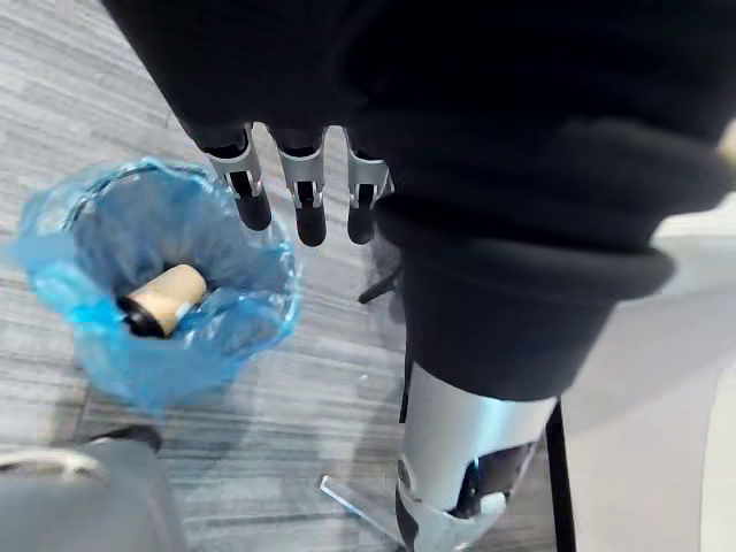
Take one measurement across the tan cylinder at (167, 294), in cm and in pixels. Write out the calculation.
Actual span ≈ 10.0 cm
Endpoints: (149, 313), (193, 269)
Span in the image = √((193 - 149)² + (313 - 269)²) = 62 px
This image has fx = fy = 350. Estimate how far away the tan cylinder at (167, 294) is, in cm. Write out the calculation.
Distance = focal length · actual span / span in the image = 350 · 10.0 / 62 = 56.5 cm
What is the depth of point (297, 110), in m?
0.07
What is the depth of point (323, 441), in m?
0.67
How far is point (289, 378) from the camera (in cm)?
66.5
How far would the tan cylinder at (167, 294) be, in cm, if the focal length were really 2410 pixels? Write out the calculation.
Distance = focal length · actual span / span in the image = 2410 · 10.0 / 62 = 388.7 cm
